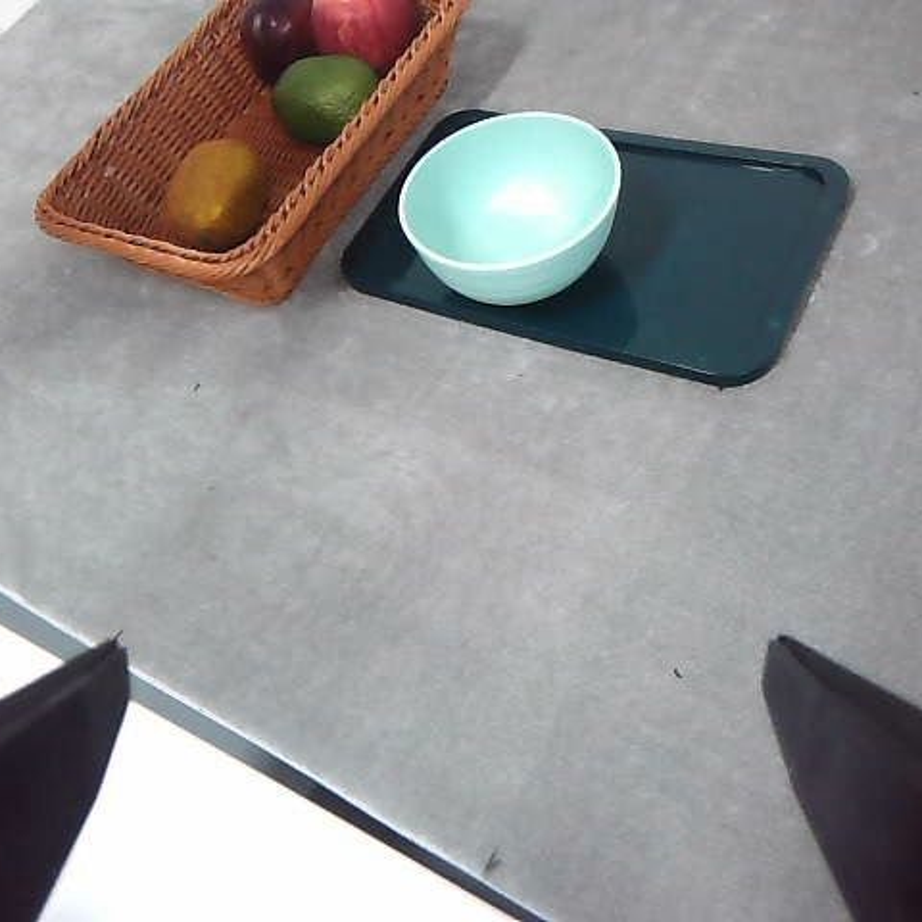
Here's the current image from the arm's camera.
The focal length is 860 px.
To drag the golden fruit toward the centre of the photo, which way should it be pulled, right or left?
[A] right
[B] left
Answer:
[A]
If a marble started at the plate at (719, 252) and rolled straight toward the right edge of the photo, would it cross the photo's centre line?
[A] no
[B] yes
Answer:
[A]
